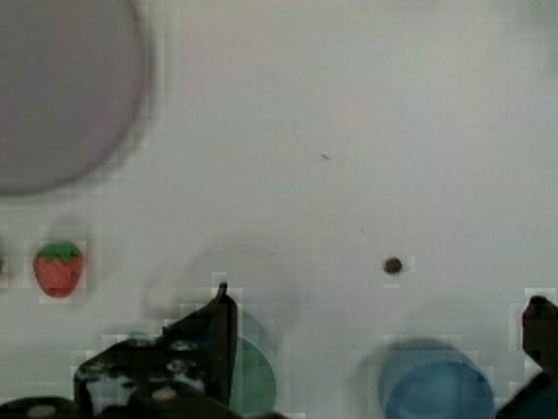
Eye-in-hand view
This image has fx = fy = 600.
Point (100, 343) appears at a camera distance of 50.0 cm.
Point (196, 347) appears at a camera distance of 12.3 cm.
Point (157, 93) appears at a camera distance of 47.5 cm.
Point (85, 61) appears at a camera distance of 44.6 cm.
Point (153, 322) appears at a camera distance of 50.4 cm.
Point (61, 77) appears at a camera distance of 44.7 cm.
